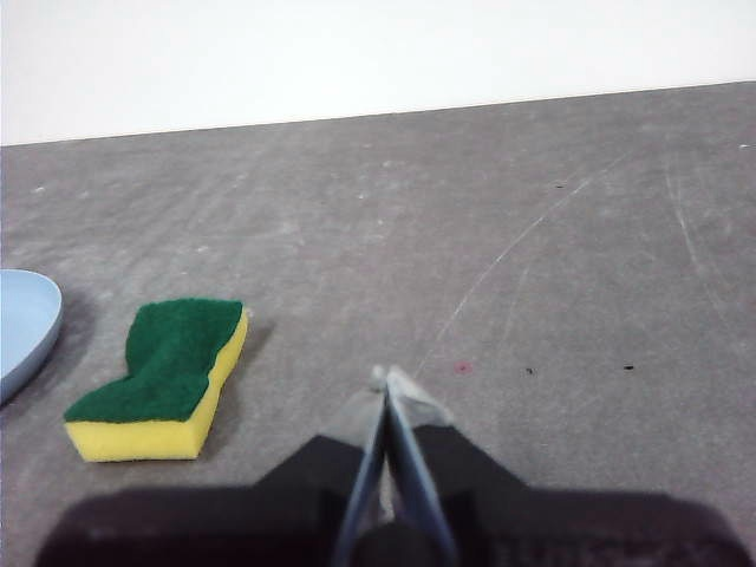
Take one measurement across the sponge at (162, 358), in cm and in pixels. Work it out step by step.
Real span ≈ 10.0 cm
Endpoints: (121, 460), (186, 299)
Span in the image = sqrt((186 - 121)^2 + (460 - 299)^2) = 174 px
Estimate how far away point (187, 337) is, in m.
0.309
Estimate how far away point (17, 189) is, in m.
0.662
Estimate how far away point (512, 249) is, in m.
0.413
